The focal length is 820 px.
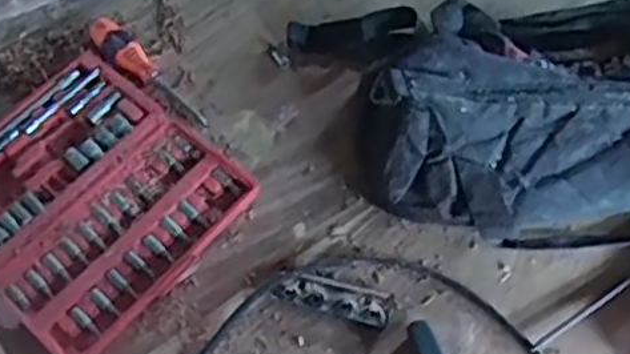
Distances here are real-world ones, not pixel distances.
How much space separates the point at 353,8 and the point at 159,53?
222 millimetres

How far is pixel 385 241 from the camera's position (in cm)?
76.5

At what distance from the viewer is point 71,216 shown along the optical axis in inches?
30.34

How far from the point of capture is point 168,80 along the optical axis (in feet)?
2.828

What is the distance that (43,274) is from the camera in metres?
0.750

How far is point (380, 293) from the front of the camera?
73.1 cm

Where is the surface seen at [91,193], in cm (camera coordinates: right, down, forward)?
(-21.4, 1.6, 78.1)

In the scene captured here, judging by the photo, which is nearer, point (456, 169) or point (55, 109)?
point (456, 169)

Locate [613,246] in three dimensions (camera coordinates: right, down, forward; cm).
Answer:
(26.6, 6.2, 73.3)

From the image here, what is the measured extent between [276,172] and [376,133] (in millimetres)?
104

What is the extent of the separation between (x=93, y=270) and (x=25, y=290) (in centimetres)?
6.3

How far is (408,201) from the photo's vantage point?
2.460ft

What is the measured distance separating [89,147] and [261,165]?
0.564ft

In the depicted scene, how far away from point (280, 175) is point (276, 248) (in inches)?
2.97

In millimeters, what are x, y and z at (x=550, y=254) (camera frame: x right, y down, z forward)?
(213, 70, 742)

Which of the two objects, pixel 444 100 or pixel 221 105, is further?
pixel 221 105

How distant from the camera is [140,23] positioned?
0.908m

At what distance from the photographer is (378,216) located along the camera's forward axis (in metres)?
0.779

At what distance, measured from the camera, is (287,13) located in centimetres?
90.8

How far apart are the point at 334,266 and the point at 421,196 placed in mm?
102

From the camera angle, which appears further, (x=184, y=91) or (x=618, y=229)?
(x=184, y=91)
